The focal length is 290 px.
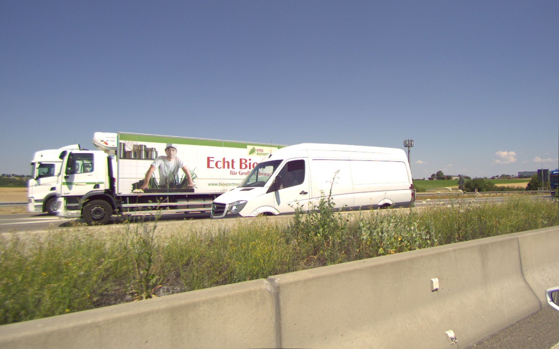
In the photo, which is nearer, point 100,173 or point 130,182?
point 100,173

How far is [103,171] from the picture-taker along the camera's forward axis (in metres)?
11.6

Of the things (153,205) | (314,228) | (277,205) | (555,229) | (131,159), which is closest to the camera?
(153,205)

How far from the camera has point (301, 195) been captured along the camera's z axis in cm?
760

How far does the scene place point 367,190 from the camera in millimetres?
8859

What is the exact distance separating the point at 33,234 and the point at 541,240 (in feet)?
39.5

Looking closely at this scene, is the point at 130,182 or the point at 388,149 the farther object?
the point at 130,182

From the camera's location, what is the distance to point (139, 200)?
3413 millimetres

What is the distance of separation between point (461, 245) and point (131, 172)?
12622mm

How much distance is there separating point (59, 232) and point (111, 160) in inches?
144

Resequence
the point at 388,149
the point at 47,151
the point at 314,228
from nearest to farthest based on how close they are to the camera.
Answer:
the point at 314,228, the point at 388,149, the point at 47,151

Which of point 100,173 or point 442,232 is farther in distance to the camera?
point 100,173

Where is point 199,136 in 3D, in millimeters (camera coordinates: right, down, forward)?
(-3828, -1808, 13424)

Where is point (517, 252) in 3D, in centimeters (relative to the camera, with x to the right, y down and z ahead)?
(303, 93, 369)

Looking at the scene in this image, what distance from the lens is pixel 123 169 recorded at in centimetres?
1200

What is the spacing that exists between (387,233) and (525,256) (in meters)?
2.28

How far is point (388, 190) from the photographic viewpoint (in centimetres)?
936

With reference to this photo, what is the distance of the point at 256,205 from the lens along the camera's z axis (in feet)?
23.8

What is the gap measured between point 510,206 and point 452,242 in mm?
5410

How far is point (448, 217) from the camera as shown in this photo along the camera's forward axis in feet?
17.0

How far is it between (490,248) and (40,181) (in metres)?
20.2

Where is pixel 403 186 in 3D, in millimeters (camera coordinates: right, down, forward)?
(4132, 340, 9765)

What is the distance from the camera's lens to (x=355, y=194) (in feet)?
28.1
